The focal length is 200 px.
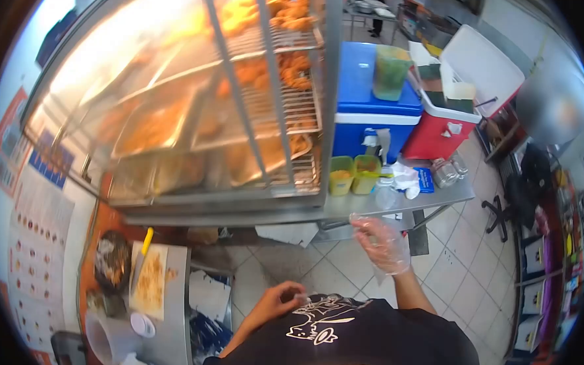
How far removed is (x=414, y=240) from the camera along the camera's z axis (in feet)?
4.458

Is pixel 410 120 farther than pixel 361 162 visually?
No

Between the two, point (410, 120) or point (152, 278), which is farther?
point (152, 278)

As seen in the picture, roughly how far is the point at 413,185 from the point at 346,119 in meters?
0.450

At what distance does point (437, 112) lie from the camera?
1.784 feet

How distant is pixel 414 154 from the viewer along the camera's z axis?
0.811 meters

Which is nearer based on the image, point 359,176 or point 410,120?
point 410,120

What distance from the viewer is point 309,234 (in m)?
1.363

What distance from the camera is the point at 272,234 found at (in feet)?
4.477

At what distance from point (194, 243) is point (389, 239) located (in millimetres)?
1424

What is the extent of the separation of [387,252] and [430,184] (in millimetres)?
609

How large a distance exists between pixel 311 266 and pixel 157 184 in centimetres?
116.7

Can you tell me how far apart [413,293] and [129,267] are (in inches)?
44.21

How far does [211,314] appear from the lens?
1109mm

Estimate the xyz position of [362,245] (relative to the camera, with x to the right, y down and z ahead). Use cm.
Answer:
(14.6, 13.0, 38.8)

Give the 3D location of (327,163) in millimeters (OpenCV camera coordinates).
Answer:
(95, -51, 537)

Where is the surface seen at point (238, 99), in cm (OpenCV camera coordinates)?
(-15.1, -23.2, 52.2)

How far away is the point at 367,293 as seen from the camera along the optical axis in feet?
3.941

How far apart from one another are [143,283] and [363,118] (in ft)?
3.630

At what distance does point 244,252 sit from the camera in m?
1.498

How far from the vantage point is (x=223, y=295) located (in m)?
1.179
